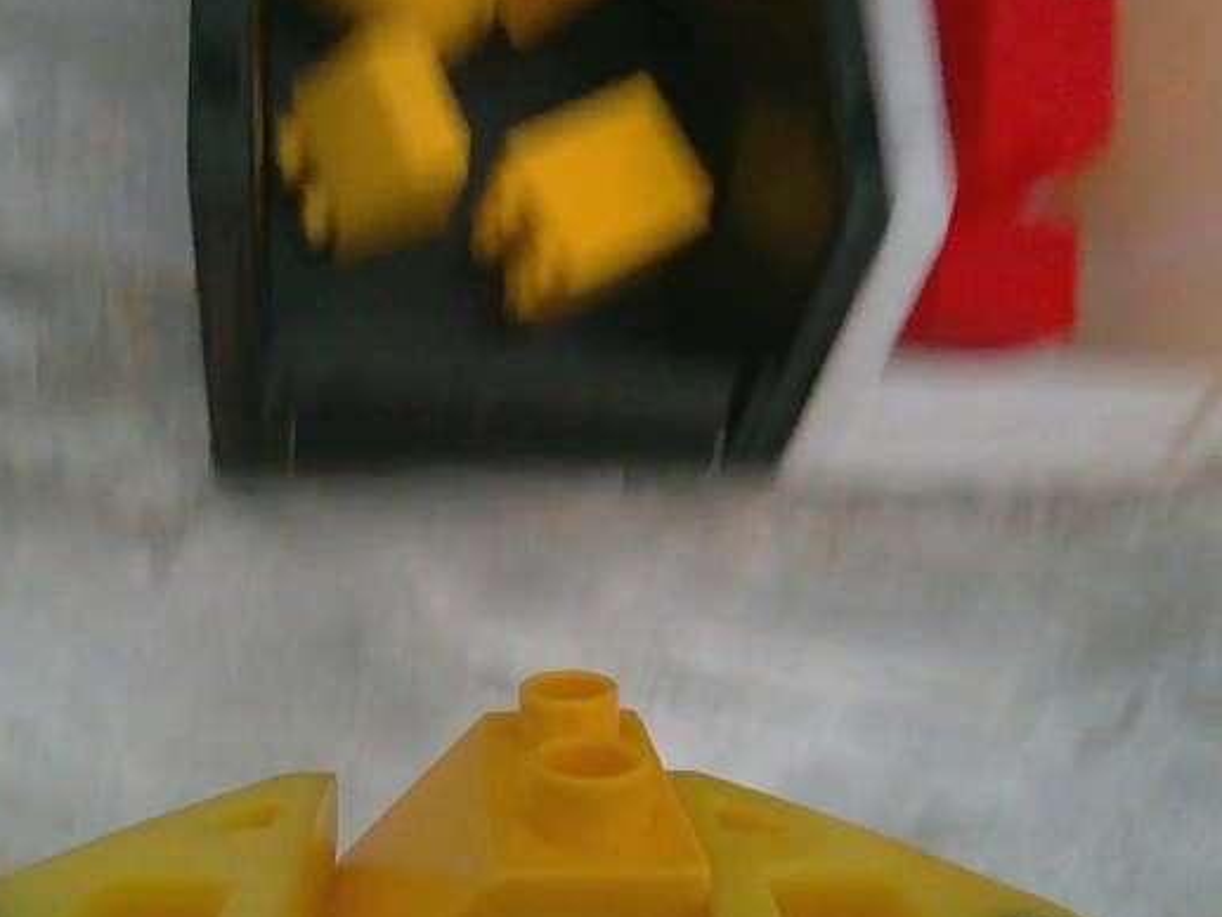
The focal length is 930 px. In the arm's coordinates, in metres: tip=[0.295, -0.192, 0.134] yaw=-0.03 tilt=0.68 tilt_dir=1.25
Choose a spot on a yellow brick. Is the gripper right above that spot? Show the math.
Yellow brick: pixel (540, 856)
Spot straight below the gripper: (492, 827)
Offset right in the picture ≈ -0.002 m
Offset up in the picture ≈ 0.002 m
Picture right, in the arm's axes = (cos(yaw), sin(yaw)) = (cos(-0.03), sin(-0.03)) = (1.000, -0.030)
Picture up, in the arm's axes = (-sin(yaw), cos(yaw)) = (0.030, 1.000)
Move = offset right * picture right + offset up * picture up = -0.002 * (1.000, -0.030) + 0.002 * (0.030, 1.000) = (-0.002, 0.002) m
Target = tip + move = (0.295, -0.192) + (-0.002, 0.002) = (0.293, -0.190) m
Distance to move = sqrt((-0.002)^2 + 0.002^2) = 0.003 m
Lined up (within 0.02 m)? 0.003 < 0.02, so yes
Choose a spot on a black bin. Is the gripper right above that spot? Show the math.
Black bin: pixel (237, 265)
Spot straight below the gripper: (492, 827)
Offset right in the picture ≈ -0.030 m
Offset up in the picture ≈ 0.078 m
Picture right, in the arm's axes = (cos(yaw), sin(yaw)) = (cos(-0.03), sin(-0.03)) = (1.000, -0.030)
Picture up, in the arm's axes = (-sin(yaw), cos(yaw)) = (0.030, 1.000)
Move = offset right * picture right + offset up * picture up = -0.030 * (1.000, -0.030) + 0.078 * (0.030, 1.000) = (-0.028, 0.079) m
Target = tip + move = (0.295, -0.192) + (-0.028, 0.079) = (0.267, -0.113) m
Distance to move = sqrt((-0.028)^2 + 0.079^2) = 0.084 m
Lined up (within 0.02 m)? 0.084 >= 0.02, so no
